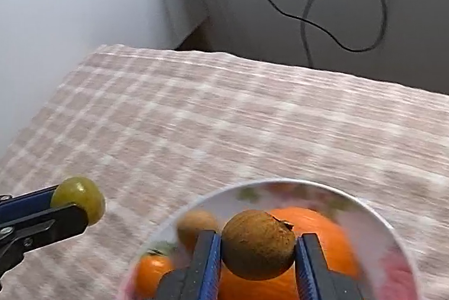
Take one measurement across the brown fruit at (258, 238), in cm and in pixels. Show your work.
Physical size: about 2.5 cm
Edges: (258, 210), (258, 280)
Size in pixels = 280 - 210 = 70 px
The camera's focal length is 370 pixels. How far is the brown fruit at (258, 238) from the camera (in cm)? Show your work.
Distance from the camera = focal length * physical size / size in pixels = 370 * 2.5 / 70 = 13.2 cm
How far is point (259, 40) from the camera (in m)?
0.720
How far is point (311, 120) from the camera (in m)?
0.315
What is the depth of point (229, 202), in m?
0.244
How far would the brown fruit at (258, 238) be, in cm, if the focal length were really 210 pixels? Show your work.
Distance from the camera = focal length * physical size / size in pixels = 210 * 2.5 / 70 = 7.5 cm
